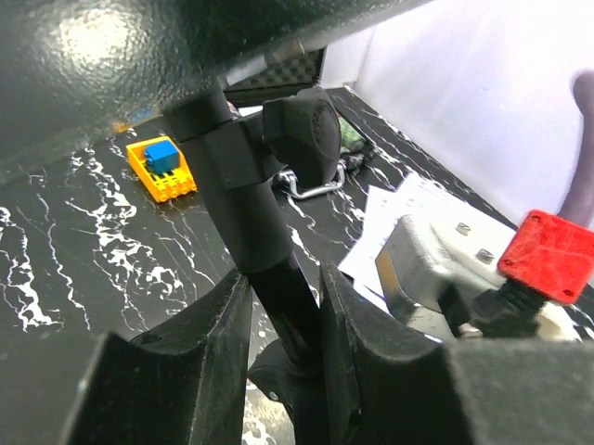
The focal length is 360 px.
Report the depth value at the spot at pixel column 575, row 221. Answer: 9.1 centimeters
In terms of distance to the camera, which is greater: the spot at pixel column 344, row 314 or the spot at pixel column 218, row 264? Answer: the spot at pixel column 218, row 264
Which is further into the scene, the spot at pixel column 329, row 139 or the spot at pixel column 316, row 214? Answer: the spot at pixel column 316, row 214
